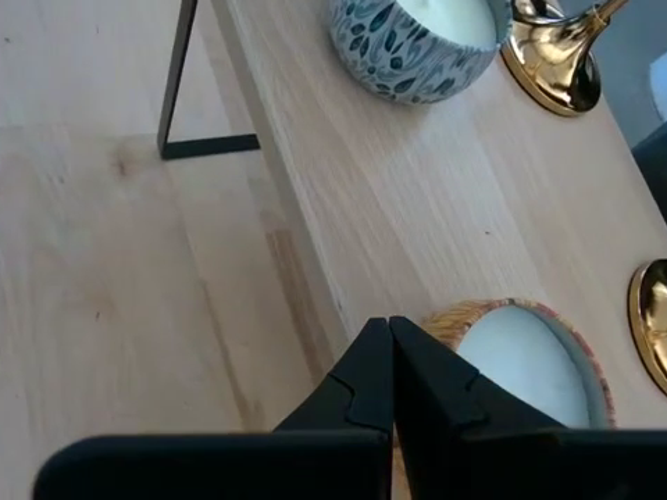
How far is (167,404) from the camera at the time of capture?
0.783 feet

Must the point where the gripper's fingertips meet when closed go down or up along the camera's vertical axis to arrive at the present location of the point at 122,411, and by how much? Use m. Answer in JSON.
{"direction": "down", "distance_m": 0.062}

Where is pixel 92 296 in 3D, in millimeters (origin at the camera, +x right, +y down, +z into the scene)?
(-128, 25, 239)

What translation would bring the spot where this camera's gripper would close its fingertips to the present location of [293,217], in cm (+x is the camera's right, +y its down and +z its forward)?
(-2.4, -3.0, 3.2)

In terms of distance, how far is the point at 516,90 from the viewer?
204 millimetres

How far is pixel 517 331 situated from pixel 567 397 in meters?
0.02

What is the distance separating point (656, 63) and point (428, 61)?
8.436 ft

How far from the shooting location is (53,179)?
0.816 ft

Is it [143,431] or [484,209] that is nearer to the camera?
[484,209]

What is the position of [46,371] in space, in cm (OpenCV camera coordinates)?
(-14.1, 6.0, 22.0)

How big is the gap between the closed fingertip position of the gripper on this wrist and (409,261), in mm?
45

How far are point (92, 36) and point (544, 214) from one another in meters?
0.28

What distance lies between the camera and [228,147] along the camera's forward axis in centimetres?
29.9

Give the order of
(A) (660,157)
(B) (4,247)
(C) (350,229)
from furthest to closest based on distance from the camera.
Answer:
1. (A) (660,157)
2. (B) (4,247)
3. (C) (350,229)

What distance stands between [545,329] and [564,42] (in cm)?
15.3

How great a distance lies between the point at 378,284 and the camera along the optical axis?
141 millimetres

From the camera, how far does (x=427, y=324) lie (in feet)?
0.45

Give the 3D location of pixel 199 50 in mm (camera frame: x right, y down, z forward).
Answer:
(-93, -138, 313)

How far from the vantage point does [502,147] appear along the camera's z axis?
0.19m

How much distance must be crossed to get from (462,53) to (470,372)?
0.11 meters

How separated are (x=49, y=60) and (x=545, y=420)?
12.48 inches

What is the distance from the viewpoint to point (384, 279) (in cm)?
14.2

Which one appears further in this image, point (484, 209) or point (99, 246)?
point (99, 246)

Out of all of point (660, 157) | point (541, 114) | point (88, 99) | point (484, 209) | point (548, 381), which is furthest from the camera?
point (660, 157)

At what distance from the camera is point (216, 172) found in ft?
0.95

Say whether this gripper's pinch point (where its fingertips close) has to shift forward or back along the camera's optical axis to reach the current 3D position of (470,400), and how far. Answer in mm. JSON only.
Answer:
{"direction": "back", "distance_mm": 44}

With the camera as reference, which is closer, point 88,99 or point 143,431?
point 143,431
